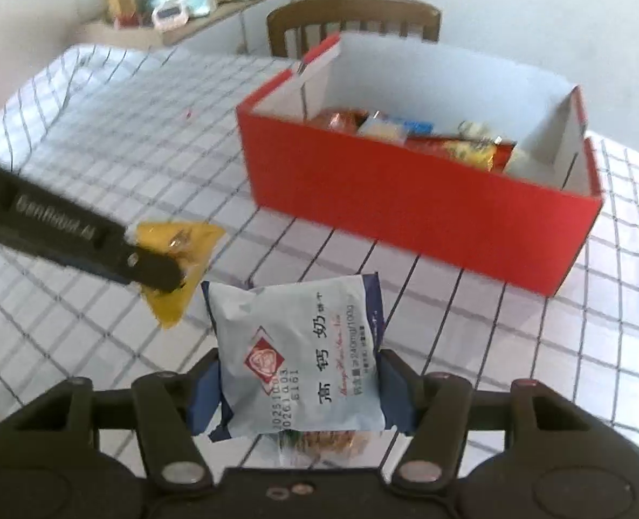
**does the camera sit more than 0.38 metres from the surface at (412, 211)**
nope

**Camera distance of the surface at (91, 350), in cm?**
27.9 centimetres

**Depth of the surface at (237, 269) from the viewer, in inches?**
12.9 inches

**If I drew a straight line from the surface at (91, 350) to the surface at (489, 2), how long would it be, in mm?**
1200 millimetres

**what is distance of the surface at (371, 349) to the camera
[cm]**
13.5 centimetres

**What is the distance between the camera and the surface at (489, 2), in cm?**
88.5 centimetres

